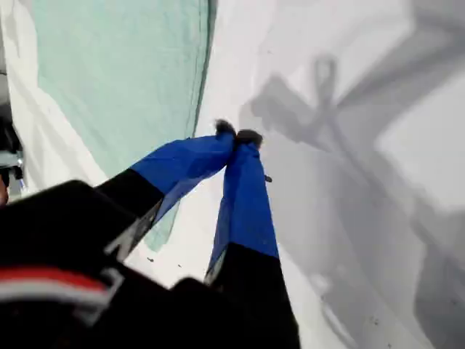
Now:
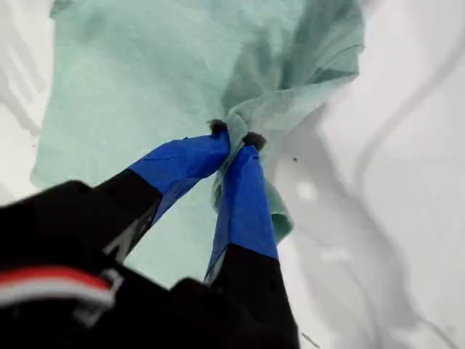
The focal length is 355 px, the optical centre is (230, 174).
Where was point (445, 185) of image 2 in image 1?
out of view
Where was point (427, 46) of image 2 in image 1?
out of view
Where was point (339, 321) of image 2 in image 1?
[271, 157]
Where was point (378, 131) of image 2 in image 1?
out of view
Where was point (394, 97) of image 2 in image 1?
out of view
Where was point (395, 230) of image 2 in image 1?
out of view
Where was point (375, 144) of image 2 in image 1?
out of view
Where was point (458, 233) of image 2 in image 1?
out of view
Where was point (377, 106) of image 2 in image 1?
out of view
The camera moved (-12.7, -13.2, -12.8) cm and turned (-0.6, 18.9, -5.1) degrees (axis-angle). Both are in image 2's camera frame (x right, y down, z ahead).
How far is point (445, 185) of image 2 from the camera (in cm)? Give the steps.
Match in image 1: out of view, so can't triangulate
Depth ≈ 22.0 cm
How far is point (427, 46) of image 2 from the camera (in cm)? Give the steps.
Match in image 1: out of view, so can't triangulate
Depth ≈ 19.6 cm
